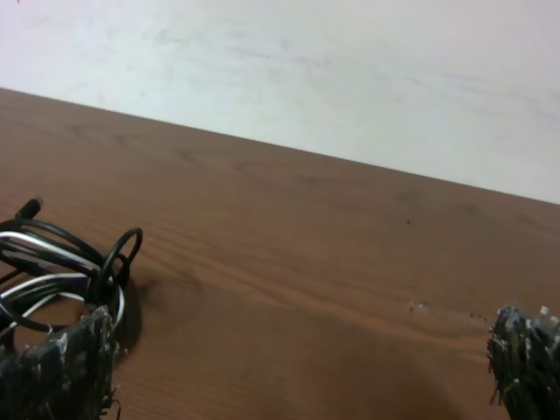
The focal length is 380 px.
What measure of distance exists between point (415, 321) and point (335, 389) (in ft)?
0.34

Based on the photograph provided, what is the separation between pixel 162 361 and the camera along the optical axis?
0.893 feet

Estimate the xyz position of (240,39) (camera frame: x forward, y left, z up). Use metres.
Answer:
(0.575, 0.059, 0.260)

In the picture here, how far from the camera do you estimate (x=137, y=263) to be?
1.174ft

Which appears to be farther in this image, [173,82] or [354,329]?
[173,82]

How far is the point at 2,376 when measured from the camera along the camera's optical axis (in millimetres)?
65

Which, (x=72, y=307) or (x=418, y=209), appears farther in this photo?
(x=418, y=209)

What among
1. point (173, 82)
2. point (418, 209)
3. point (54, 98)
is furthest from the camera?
point (54, 98)

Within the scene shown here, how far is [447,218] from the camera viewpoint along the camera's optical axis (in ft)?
1.58

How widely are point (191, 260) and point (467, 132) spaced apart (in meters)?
0.43

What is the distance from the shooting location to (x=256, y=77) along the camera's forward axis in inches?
23.44

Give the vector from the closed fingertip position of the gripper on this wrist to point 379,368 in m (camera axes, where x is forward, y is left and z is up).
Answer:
(0.187, -0.072, -0.085)

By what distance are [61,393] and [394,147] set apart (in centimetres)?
57.0

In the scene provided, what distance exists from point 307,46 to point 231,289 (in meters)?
0.39

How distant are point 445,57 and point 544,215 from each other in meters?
0.26

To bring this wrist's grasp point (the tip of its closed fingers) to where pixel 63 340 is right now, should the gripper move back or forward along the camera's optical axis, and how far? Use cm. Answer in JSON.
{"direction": "back", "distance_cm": 1.7}

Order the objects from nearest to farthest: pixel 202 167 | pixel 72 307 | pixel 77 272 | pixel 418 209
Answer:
1. pixel 77 272
2. pixel 72 307
3. pixel 418 209
4. pixel 202 167

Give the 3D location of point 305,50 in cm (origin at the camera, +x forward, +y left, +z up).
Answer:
(55.6, -3.8, 23.5)

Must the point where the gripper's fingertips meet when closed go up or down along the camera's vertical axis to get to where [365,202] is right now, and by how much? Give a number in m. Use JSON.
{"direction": "up", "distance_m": 0.044}

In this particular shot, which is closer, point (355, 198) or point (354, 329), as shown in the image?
point (354, 329)

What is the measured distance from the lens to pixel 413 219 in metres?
0.47

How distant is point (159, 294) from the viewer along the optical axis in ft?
1.07

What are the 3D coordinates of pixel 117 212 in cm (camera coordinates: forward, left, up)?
(42.3, 17.9, -0.3)

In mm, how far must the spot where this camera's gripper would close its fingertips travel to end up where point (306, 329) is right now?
223

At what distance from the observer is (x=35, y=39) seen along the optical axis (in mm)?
680

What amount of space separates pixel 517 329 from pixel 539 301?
35.4cm

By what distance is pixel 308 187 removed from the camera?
516 millimetres
